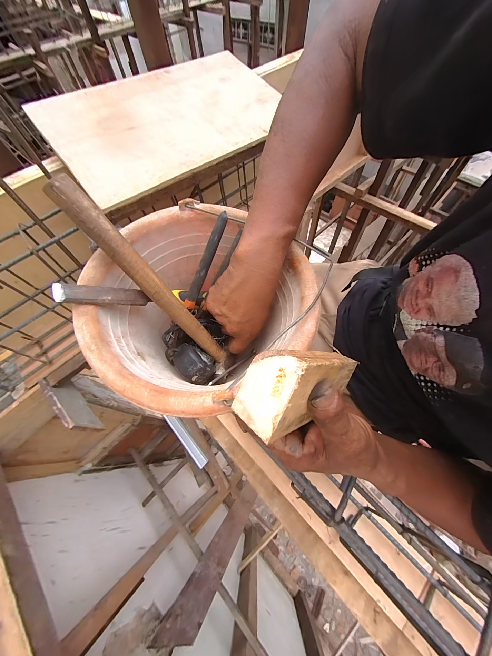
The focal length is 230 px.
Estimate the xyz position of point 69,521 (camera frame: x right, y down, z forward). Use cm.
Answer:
(-79.4, 86.8, 101.8)

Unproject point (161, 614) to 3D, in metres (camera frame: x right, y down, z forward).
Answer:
(-0.389, 1.323, 1.047)

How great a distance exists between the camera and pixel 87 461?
1269mm

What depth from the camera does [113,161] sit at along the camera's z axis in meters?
0.560

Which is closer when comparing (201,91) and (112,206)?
(112,206)

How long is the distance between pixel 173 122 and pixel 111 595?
1.559 meters

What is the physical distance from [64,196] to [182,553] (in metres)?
2.045

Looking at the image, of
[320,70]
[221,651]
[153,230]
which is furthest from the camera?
[221,651]

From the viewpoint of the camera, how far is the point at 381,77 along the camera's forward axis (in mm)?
193

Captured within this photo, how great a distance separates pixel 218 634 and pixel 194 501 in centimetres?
87.4

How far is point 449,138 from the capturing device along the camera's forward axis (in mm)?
201

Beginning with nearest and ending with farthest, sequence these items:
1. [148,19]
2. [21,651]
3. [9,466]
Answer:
[21,651] < [148,19] < [9,466]

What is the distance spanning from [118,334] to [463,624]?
2.751ft

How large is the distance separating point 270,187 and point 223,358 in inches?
9.01

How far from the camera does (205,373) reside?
308mm

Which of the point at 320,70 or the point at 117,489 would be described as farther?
the point at 117,489

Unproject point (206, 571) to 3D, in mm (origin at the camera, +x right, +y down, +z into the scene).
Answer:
(-204, 1259, 1172)

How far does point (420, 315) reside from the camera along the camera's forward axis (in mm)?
242

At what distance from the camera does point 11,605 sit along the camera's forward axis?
0.516 metres

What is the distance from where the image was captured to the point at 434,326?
9.02 inches

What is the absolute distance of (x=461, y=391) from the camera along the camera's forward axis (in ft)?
0.671

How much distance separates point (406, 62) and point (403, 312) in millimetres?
219

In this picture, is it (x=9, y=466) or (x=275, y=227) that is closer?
(x=275, y=227)
